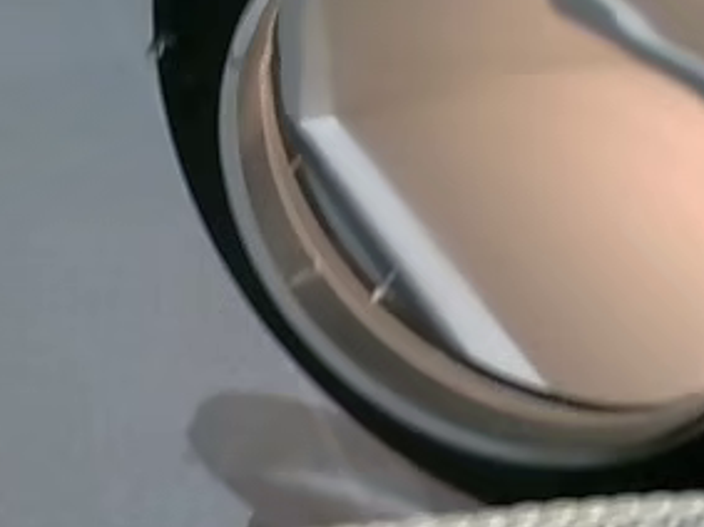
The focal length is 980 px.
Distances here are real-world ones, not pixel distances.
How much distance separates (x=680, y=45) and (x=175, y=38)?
0.252 meters

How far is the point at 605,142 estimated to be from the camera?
373mm

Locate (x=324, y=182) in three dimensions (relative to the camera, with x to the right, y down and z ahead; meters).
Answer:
(-0.012, -0.035, 0.444)

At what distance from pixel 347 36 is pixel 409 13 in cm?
2.8

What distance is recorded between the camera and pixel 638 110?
0.361 m

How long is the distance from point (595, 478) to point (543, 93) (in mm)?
165

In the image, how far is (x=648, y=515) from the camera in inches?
12.89

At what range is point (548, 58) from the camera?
0.372 m

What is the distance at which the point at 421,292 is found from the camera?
1.465ft

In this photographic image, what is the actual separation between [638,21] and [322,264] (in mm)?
176

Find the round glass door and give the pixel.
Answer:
(610, 105)

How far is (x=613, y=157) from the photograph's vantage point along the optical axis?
1.226 feet

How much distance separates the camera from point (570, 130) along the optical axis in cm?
37.9

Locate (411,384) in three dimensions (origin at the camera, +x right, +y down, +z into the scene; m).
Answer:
(0.028, 0.056, 0.452)

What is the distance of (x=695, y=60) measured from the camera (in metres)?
0.342
